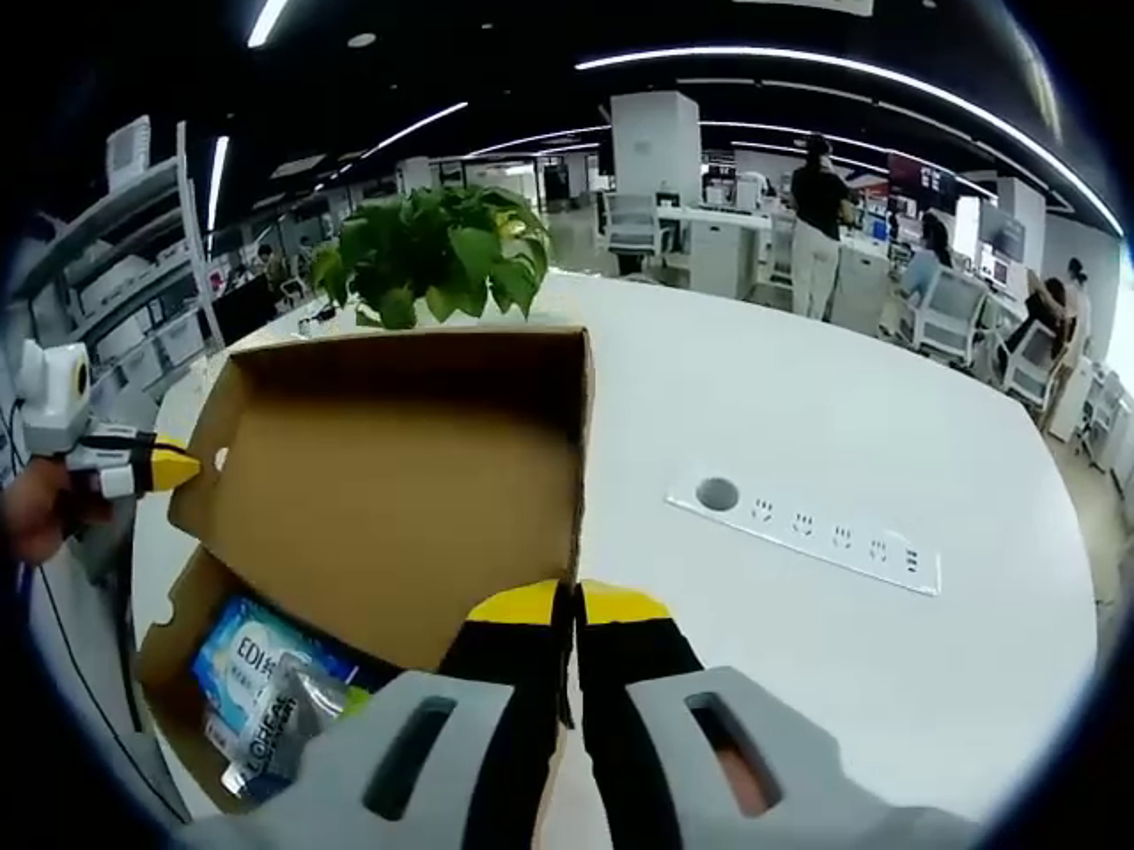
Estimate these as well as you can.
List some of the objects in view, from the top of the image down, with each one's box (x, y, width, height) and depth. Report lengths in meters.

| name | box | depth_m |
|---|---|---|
| green leafy plant | [312, 188, 237, 141] | 0.425 |
| white office chair | [606, 193, 55, 67] | 2.794 |
| white office chair | [750, 211, 46, 101] | 2.358 |
| white desk cabinet | [689, 221, 62, 78] | 2.536 |
| white desk cabinet | [831, 246, 58, 90] | 1.836 |
| white office chair | [276, 278, 31, 35] | 4.121 |
| white power strip panel | [666, 473, 275, 122] | 0.255 |

